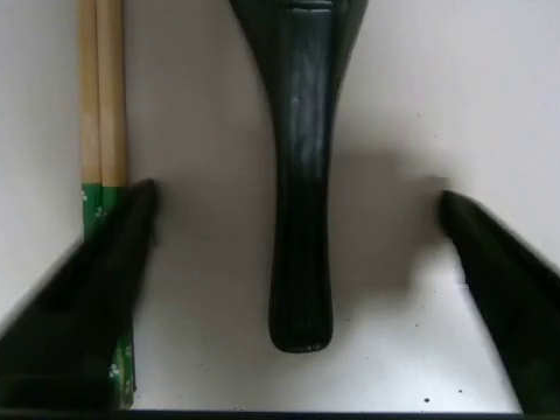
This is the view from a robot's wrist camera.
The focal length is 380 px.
**Question:** Please report the distance between the lens and the dark spoon at column 299, row 175. [inches] Just the number.
**Answer:** 4.4

**Question:** is the point at column 310, row 341 closer than 10 inches to the camera
Yes or no?
**Answer:** Yes

**Question:** how far is the dark spoon at column 299, row 175 from the point at column 310, row 341 in real life
[inches] Just the number.
**Answer:** 2.1

**Question:** Where along the depth axis is the point at column 134, row 392, counting from the camera (inches)? Just the number.
**Answer:** 5.2

**Question:** Please report the distance between the lens and the point at column 520, row 204. [inches] Just the number.
**Answer:** 5.1

**Question:** Checking: how far is the point at column 532, row 70 from the point at column 336, row 205 (inches)? Just the number.
**Answer:** 3.0

